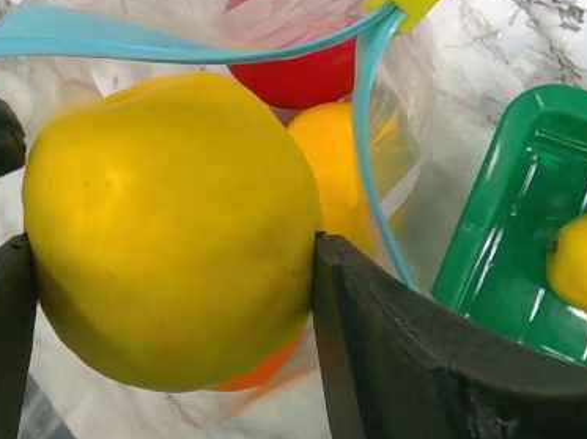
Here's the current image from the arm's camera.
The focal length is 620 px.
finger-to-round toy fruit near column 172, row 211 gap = 3.0 cm.
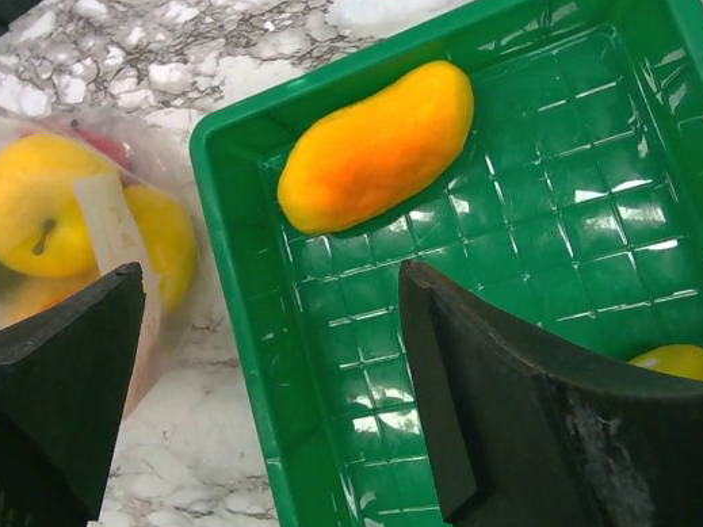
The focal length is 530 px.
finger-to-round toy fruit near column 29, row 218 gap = 17.1 cm.
